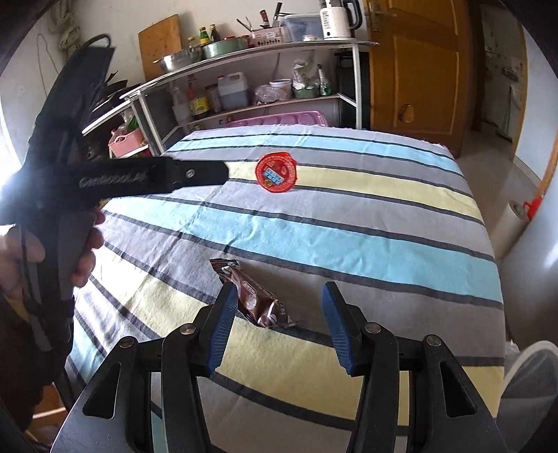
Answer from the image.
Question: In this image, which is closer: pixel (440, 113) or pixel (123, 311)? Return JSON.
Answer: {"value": "pixel (123, 311)"}

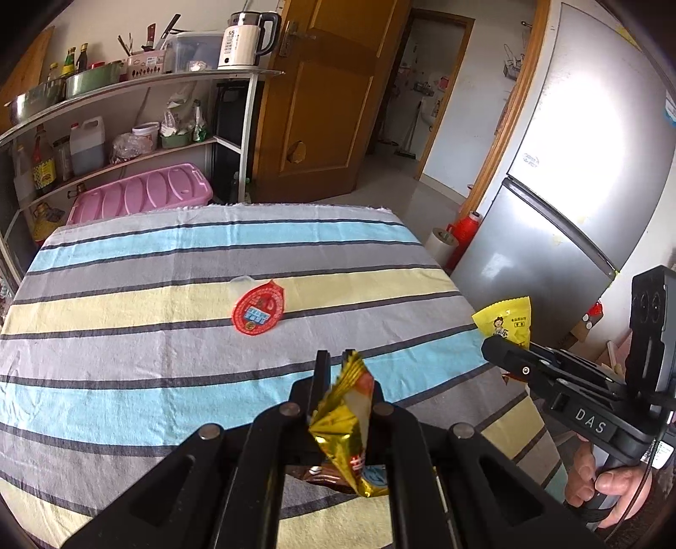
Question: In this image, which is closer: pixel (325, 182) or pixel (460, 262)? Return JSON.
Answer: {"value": "pixel (460, 262)"}

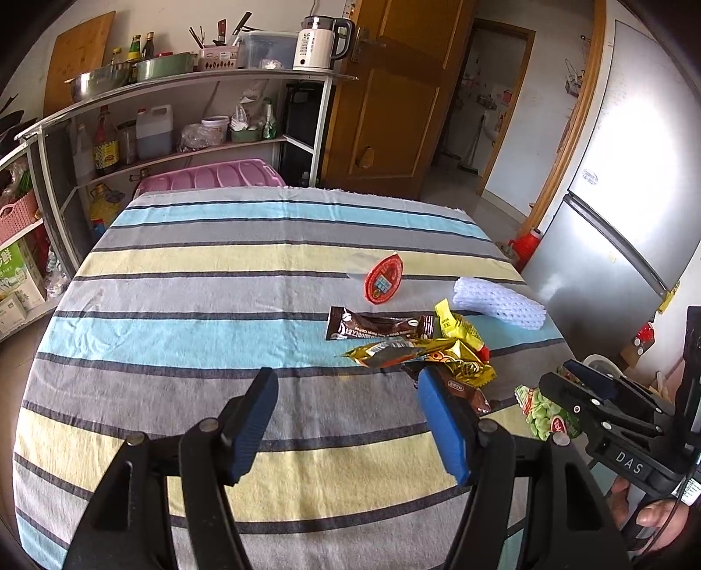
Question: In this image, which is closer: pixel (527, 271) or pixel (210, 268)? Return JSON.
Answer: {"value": "pixel (210, 268)"}

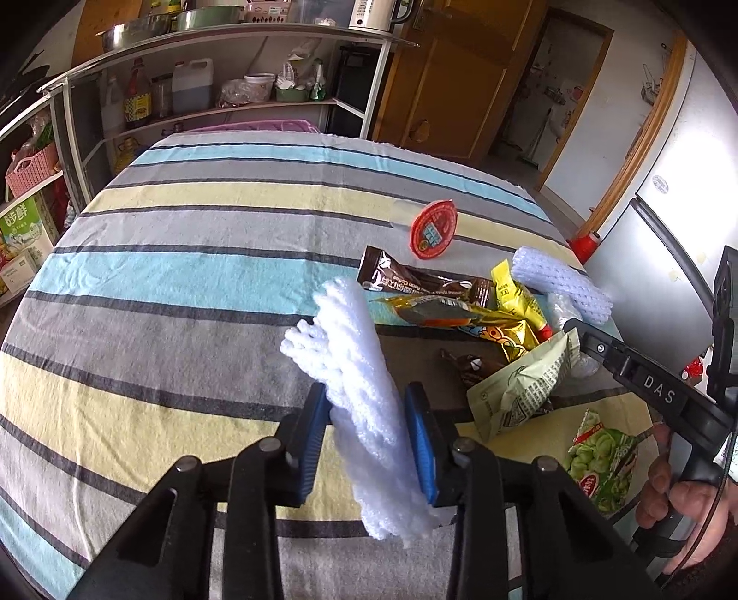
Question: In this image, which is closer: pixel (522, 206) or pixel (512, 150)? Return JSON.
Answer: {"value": "pixel (522, 206)"}

